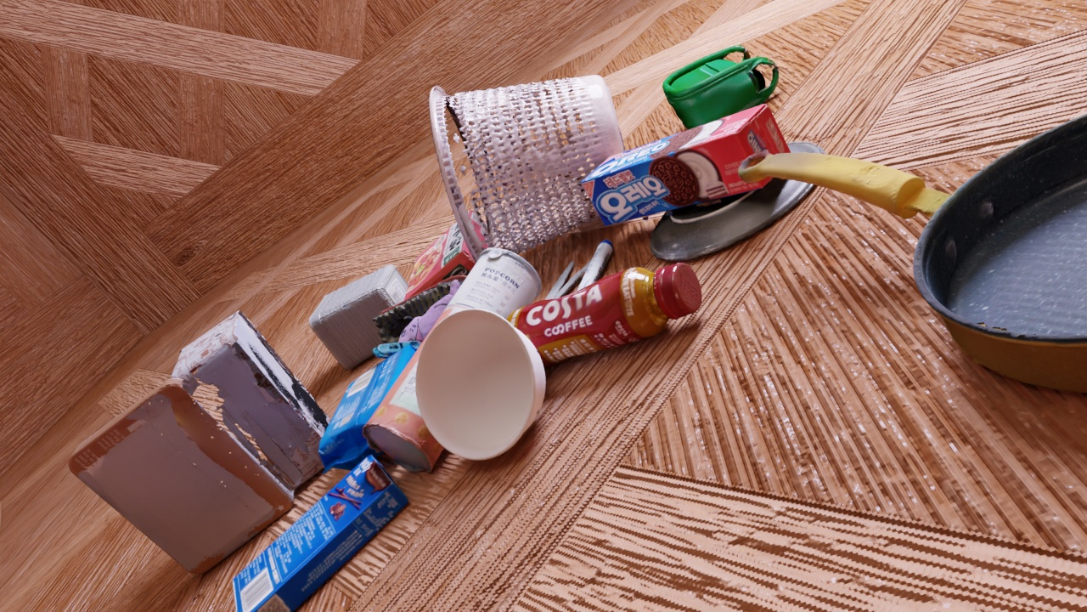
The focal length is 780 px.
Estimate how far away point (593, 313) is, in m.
0.612
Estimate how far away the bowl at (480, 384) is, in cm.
63.3
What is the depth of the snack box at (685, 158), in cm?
73.3
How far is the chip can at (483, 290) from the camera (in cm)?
71.4
